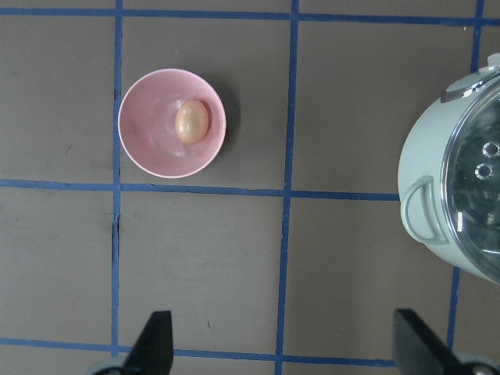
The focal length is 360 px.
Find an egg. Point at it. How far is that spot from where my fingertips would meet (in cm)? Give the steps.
Where the fingertips would meet: pixel (280, 318), depth ≈ 16.0 cm
Egg: pixel (191, 119), depth ≈ 45.9 cm
Ahead = object depth − fingertip depth = 45.9 − 16.0 = 29.9 cm
Right of the fingertips ≈ -9.0 cm
Down from the fingertips ≈ -14.5 cm
Distance = √(ahead² + right² + down²) = √(29.9² + (-9.0)² + (-14.5)²) = 34.4 cm
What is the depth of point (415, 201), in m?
0.39
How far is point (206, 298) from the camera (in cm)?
51.5
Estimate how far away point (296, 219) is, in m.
0.50
